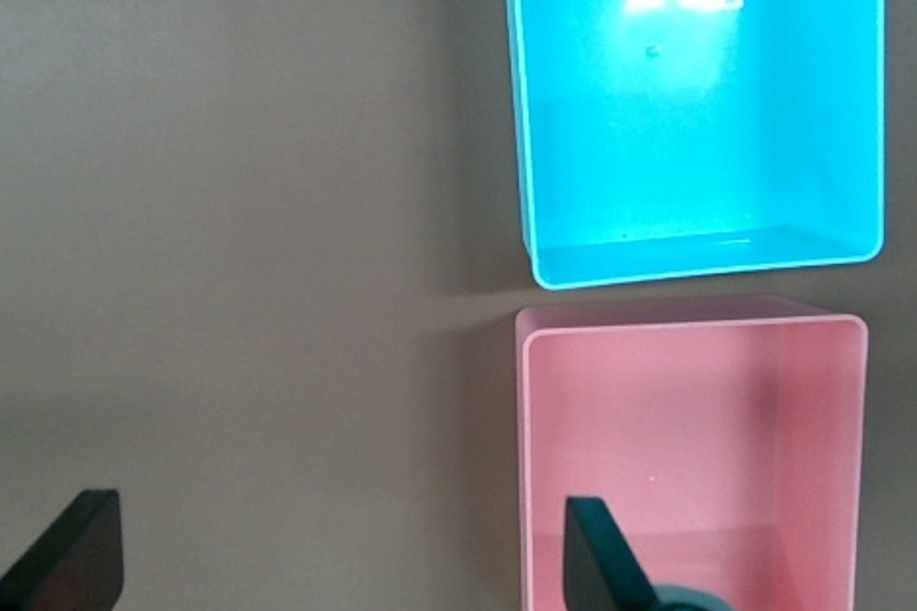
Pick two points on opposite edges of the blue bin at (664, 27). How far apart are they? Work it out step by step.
Physical size ≈ 24.7 cm
Edges: (509, 38), (883, 12)
Size in the image = √((883 - 509)² + (38 - 12)²) = 375 px
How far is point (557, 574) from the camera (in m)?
0.661
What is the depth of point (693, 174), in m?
0.609
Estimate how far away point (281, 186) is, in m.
0.610
